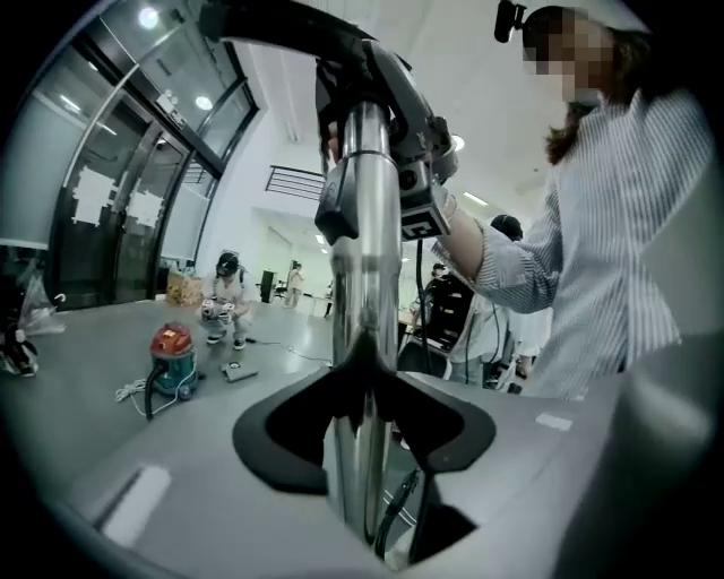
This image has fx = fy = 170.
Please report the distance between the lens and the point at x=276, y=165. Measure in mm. 3816 mm
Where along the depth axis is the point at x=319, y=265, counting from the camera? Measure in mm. 6784 mm
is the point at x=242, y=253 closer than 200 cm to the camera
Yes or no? no
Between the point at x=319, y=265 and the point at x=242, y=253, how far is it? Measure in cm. 325.0 cm
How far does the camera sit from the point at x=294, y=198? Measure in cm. 400.8 cm
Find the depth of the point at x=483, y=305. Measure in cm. 66.0 cm
